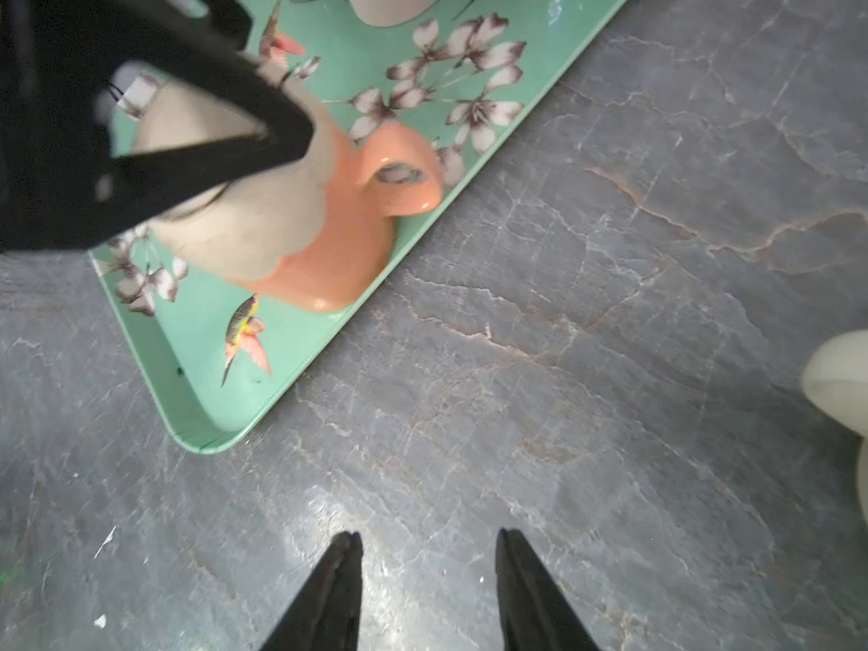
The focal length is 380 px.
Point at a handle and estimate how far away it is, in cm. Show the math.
Location: (396, 143)
Edge pixels: (369, 138), (433, 208)
Span in the image = √((433 − 369)² + (208 − 138)²) = 95 px
True span ≈ 4.3 cm
Depth = focal length × true span / span in the image = 380 × 4.3 / 95 = 17.2 cm
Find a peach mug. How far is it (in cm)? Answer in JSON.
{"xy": [292, 230], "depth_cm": 15.3}
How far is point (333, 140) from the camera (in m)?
0.155
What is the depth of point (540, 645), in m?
0.062
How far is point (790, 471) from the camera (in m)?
0.140
